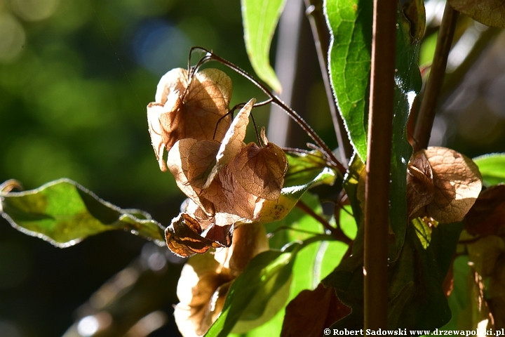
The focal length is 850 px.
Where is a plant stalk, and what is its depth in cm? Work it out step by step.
Position in the image: (435, 79)
Edge pixels: (416, 151), (452, 8)
Size in the image = √((452 - 416)² + (151 - 8)²) = 147 px
Real size ≈ 5.6 cm
Distance = focal length × real size / size in the image = 850 × 5.6 / 147 = 32.4 cm
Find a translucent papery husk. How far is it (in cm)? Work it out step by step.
Position in the image: (189, 109)
Edge pixels: (151, 140), (228, 76)
Size in the image = √((228 - 151)² + (140 - 76)²) = 100 px
Real size ≈ 3.5 cm
Distance = focal length × real size / size in the image = 850 × 3.5 / 100 = 29.8 cm
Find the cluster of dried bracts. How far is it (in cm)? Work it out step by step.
Position in the image: (210, 159)
Edge pixels: (186, 71), (230, 243)
Size in the image = √((230 - 186)² + (243 - 71)²) = 178 px
Real size ≈ 5.8 cm
Distance = focal length × real size / size in the image = 850 × 5.8 / 178 = 27.7 cm
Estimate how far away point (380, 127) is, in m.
0.236
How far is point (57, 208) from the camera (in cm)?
35.0
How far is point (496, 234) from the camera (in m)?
0.320
